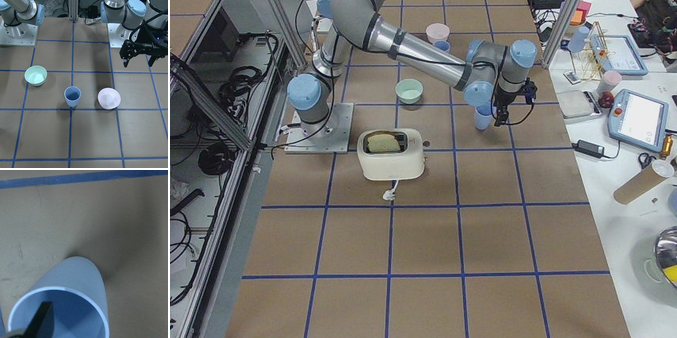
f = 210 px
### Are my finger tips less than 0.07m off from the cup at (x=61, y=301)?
No

